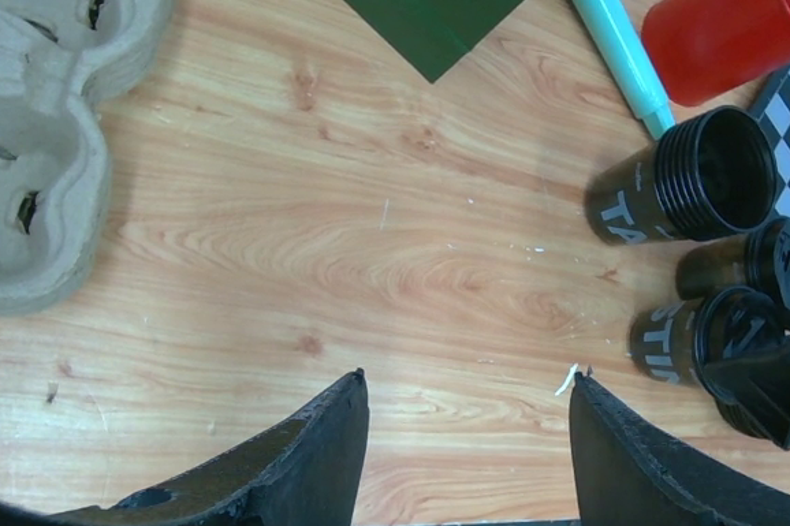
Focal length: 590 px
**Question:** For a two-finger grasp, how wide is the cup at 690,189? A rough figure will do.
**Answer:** 8 centimeters.

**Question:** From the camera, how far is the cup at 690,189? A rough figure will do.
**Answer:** 39 centimeters.

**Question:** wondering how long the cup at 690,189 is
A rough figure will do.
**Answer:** 14 centimeters.

